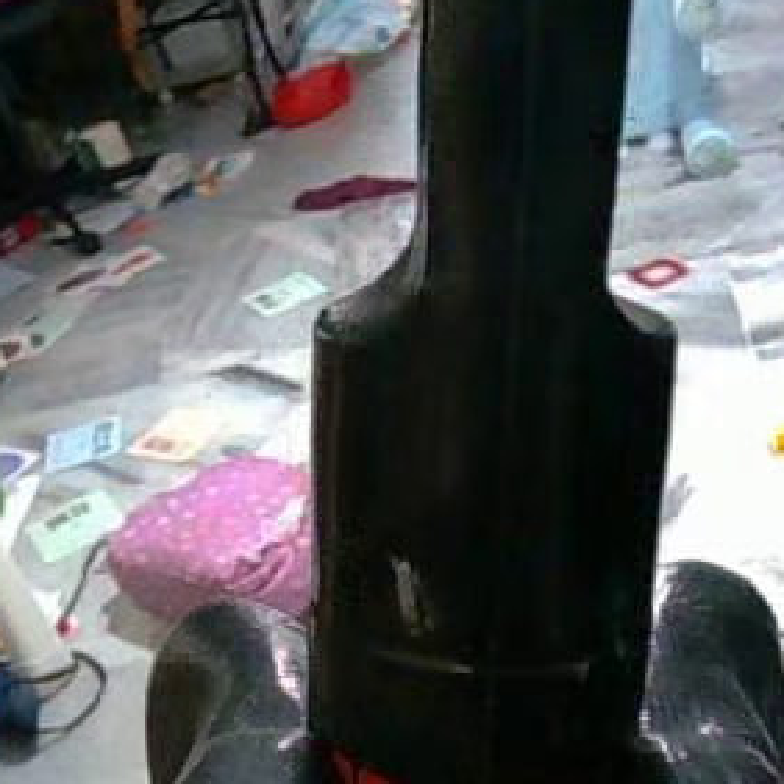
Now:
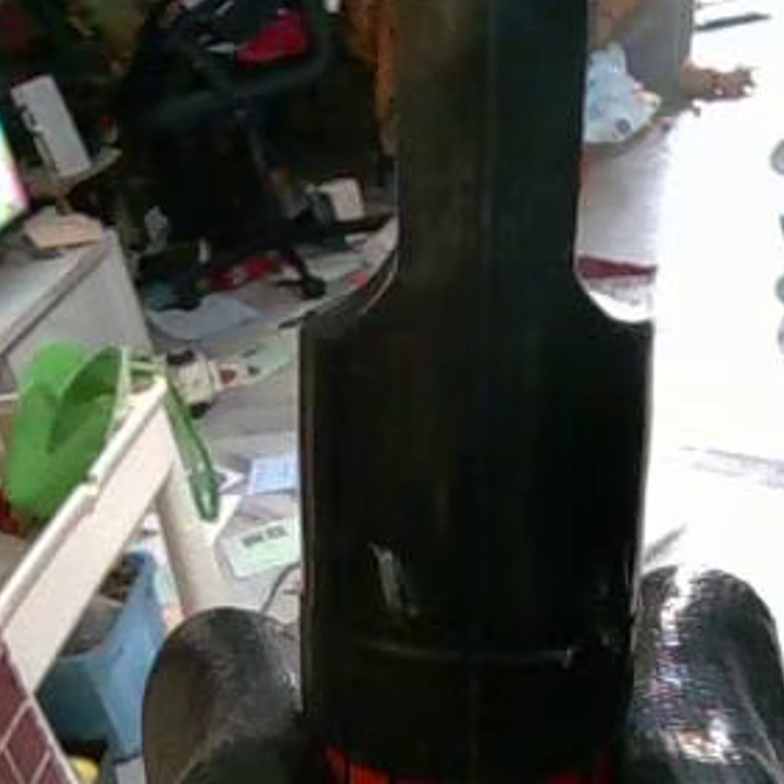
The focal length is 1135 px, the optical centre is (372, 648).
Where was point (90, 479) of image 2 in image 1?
out of view
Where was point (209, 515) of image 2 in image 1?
out of view
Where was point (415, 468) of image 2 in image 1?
on the gripper
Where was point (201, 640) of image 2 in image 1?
on the gripper
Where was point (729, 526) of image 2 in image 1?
hidden
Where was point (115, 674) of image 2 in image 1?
out of view
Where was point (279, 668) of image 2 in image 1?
on the gripper
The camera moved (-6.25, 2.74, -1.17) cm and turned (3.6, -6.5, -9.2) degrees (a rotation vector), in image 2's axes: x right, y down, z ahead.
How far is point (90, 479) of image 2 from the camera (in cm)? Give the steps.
In image 1: out of view, so can't triangulate
Depth by eye ≈ 102.4 cm
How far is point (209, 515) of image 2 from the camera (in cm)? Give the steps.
In image 1: out of view, so can't triangulate
Depth by eye ≈ 127.9 cm
